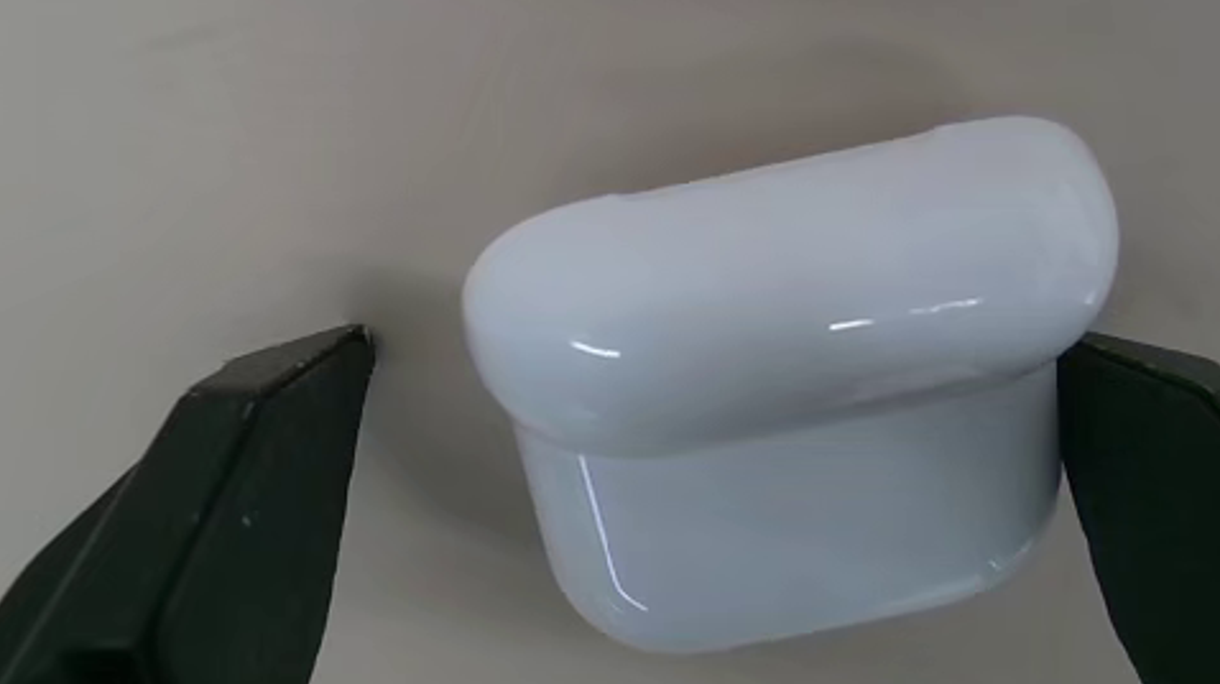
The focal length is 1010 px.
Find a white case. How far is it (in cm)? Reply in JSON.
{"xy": [792, 384], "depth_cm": 7.5}
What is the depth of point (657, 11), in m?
0.092
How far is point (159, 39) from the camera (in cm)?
9.3
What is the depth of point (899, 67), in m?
0.093
